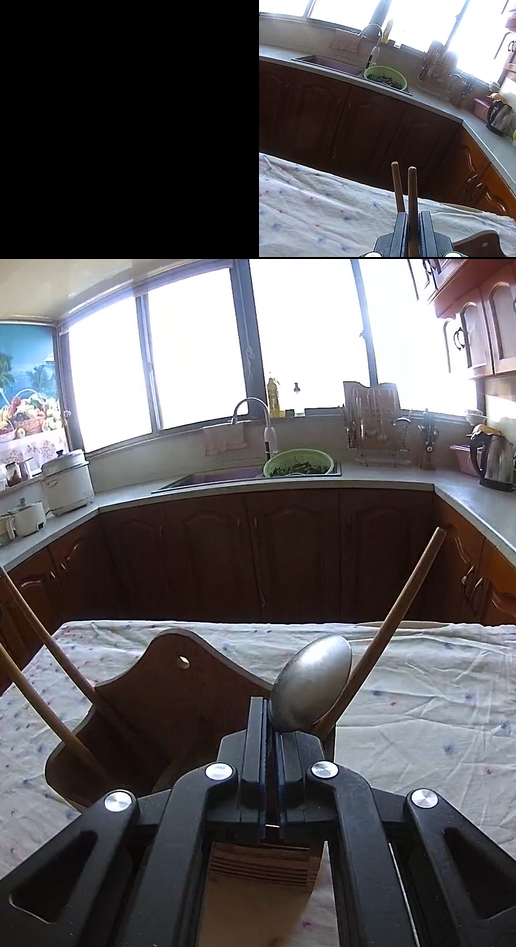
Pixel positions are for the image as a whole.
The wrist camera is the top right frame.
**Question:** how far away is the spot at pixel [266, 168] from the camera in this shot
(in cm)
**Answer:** Somewhere near 38.5cm.

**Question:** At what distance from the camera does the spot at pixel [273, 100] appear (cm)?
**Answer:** 121.2cm from the camera.

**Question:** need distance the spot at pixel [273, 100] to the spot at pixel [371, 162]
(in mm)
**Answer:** Around 781mm.

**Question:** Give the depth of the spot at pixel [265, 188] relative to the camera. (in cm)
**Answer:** Its depth is about 33.5cm.

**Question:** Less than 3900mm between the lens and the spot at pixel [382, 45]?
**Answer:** Yes.

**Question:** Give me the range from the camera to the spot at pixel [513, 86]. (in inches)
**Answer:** 65.8in or so.

